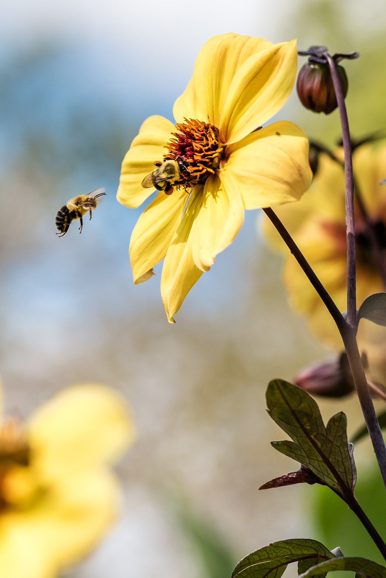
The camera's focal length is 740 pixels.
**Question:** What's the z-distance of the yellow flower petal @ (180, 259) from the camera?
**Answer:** Roughly 24.4 cm.

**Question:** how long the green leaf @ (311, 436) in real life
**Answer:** Roughly 3.8 cm.

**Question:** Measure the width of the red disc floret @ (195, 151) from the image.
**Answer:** Roughly 2.3 cm.

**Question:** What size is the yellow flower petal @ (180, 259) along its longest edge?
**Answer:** Roughly 4.5 cm.

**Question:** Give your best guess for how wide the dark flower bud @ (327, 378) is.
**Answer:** Roughly 1.5 cm.

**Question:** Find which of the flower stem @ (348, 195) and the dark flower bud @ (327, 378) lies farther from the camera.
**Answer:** The dark flower bud.

